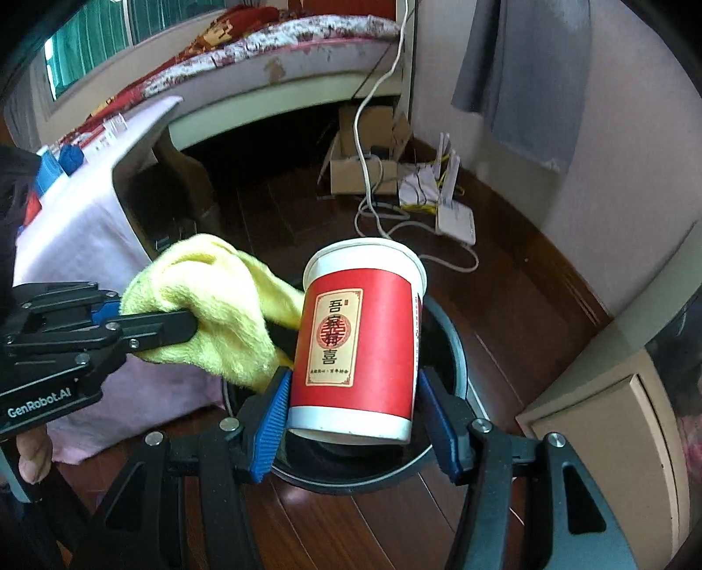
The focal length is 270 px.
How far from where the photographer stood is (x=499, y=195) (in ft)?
2.187

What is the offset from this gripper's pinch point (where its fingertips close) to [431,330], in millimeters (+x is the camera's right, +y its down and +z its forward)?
(85, -5, 161)

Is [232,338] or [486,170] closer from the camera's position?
[232,338]

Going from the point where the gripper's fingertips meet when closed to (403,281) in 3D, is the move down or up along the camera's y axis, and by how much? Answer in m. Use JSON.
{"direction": "up", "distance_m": 0.046}

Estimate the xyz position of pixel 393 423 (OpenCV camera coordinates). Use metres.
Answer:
(0.014, 0.042, 0.087)

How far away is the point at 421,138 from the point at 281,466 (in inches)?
41.36

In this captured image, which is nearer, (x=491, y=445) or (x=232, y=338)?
(x=491, y=445)

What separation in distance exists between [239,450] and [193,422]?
1.651 ft

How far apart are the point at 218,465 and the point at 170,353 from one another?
9.5cm

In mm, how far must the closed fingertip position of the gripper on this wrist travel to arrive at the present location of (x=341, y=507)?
385

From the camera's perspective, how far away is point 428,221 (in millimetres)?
698

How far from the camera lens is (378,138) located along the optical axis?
843mm

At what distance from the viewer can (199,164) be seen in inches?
21.59

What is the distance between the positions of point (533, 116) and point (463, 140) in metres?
0.430

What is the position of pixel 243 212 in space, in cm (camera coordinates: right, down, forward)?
(-34.9, -28.7, 77.3)

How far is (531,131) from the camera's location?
31.9 centimetres

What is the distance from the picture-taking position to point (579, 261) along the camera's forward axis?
1.608 ft

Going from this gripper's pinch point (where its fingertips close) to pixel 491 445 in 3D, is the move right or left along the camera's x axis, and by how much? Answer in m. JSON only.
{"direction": "right", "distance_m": 0.039}

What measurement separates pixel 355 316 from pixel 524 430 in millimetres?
489

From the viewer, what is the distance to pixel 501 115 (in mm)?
358

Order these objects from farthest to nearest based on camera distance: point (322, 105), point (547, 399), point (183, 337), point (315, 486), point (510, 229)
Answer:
point (322, 105) → point (510, 229) → point (547, 399) → point (315, 486) → point (183, 337)

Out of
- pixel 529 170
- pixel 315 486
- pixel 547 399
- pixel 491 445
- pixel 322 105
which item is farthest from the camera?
pixel 322 105

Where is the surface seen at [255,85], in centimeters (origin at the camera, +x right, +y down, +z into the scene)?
(-26.9, -59.5, 52.0)

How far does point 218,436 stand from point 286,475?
161 millimetres

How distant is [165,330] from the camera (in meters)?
0.106

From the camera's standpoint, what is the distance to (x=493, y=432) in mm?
68

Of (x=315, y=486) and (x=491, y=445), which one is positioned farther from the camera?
(x=315, y=486)
